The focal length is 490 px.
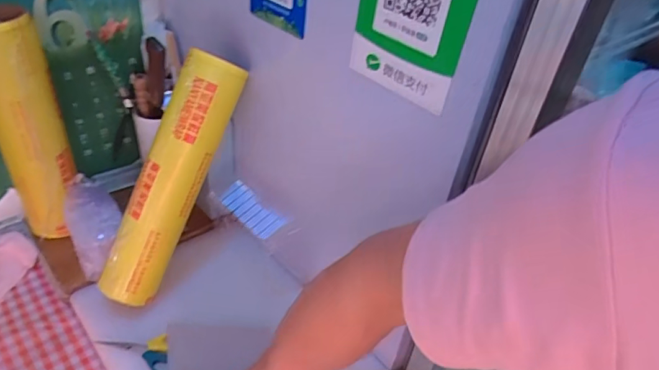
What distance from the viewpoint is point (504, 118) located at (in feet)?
1.432

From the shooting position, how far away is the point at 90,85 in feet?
2.740

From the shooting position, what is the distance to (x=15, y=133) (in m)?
0.662

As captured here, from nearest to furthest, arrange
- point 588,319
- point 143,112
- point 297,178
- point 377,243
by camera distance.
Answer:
point 588,319
point 377,243
point 143,112
point 297,178

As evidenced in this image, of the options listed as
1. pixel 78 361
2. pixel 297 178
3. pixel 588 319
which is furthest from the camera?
pixel 297 178

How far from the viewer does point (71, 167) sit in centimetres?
76.2

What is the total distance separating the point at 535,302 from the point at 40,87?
2.256 feet

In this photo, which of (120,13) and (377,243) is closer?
(377,243)

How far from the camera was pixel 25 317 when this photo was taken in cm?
70.0

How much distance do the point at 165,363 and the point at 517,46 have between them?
55.2cm

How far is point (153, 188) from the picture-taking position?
2.118ft

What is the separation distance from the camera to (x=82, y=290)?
0.713 meters

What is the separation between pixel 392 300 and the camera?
0.422 m

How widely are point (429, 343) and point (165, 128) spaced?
17.89 inches

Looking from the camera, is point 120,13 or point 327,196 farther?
point 327,196

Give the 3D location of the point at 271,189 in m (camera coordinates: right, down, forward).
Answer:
(-0.116, 0.010, 0.953)

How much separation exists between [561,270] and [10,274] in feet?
2.720

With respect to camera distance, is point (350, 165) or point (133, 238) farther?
point (350, 165)

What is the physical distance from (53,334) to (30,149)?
0.281m

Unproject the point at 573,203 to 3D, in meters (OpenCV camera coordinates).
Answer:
(0.101, 0.008, 0.225)

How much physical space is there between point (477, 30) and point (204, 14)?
70.4 cm

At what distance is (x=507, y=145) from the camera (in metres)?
0.442

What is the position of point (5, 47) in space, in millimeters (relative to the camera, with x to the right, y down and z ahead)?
(-439, -187, 611)
